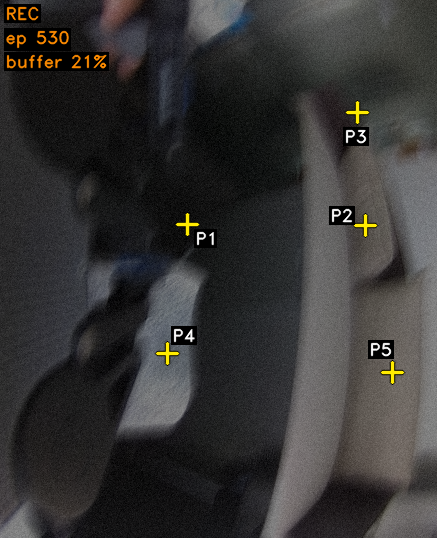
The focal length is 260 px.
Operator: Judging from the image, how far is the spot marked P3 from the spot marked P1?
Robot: 3.318 m
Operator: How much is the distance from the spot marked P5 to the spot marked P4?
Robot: 1.049 m
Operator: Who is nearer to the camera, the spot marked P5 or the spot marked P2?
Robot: the spot marked P5
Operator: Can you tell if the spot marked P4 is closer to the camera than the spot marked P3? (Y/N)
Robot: Y
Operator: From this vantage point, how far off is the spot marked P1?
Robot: 0.266 m
